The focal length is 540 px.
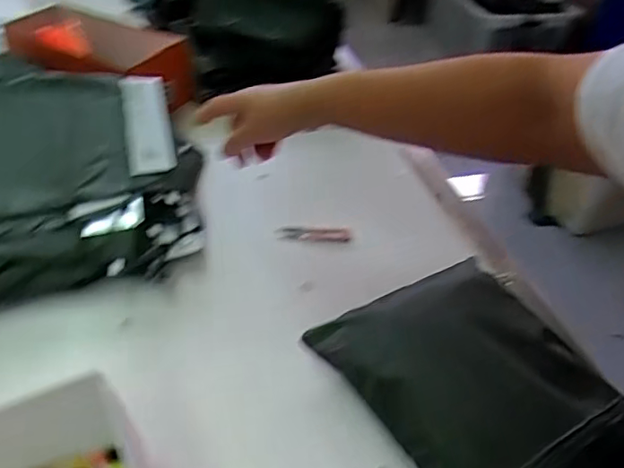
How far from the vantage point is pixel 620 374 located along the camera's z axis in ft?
6.192

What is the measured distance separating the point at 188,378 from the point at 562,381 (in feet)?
1.293

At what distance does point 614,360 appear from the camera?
6.266ft

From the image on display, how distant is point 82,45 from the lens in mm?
976

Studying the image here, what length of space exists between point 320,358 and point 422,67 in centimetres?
31.5

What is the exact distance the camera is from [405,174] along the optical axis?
947 mm

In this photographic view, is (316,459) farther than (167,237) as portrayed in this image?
No

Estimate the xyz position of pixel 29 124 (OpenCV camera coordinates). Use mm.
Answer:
(-394, -153, 756)

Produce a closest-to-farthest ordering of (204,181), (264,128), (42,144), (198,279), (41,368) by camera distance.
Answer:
1. (264,128)
2. (41,368)
3. (198,279)
4. (42,144)
5. (204,181)

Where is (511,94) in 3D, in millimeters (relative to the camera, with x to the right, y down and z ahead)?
(171, -120, 465)

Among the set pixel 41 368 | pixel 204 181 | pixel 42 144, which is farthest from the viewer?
pixel 204 181

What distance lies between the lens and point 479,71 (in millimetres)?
475

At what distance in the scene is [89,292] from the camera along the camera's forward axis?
0.646 meters

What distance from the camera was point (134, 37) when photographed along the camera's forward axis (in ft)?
3.224

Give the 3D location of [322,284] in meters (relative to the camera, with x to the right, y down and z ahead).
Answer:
(0.014, 0.067, 0.712)

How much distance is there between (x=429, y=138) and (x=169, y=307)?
0.372 m

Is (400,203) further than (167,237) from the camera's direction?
Yes

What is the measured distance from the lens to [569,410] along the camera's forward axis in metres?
0.517

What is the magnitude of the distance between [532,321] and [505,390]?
99 millimetres

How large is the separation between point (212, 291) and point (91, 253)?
0.502ft

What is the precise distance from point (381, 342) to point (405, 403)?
0.070m

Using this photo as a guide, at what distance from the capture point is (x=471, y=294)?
623mm

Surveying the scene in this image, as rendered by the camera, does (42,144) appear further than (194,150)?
No
